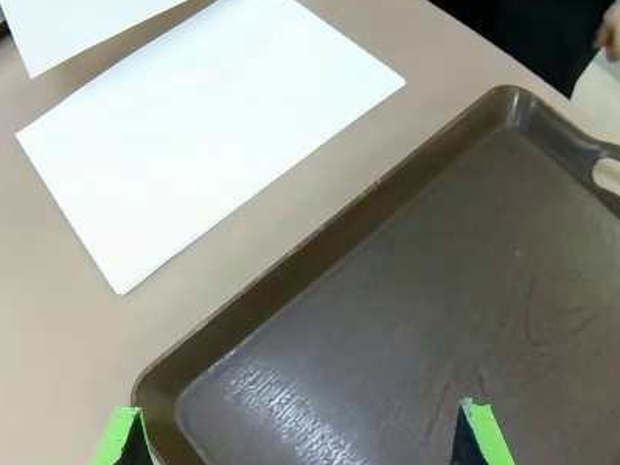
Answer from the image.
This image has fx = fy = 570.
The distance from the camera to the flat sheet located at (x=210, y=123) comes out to 48.8cm.
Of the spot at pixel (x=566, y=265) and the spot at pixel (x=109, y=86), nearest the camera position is the spot at pixel (x=566, y=265).
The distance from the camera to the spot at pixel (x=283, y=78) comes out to 49.8cm.
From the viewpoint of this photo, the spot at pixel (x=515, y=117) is 43.0cm away.
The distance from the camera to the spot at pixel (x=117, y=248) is 44.7cm.
